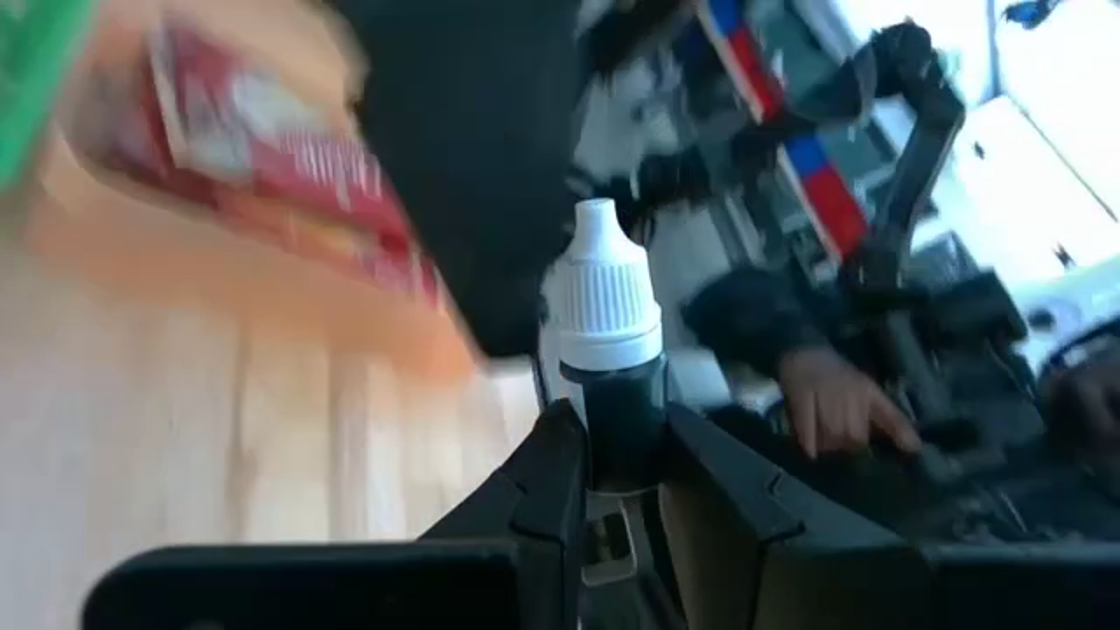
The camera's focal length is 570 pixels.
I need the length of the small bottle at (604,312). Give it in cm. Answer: 4.9 cm.
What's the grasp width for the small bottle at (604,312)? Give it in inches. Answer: 0.7 in.
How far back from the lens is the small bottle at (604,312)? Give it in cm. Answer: 9.0 cm.
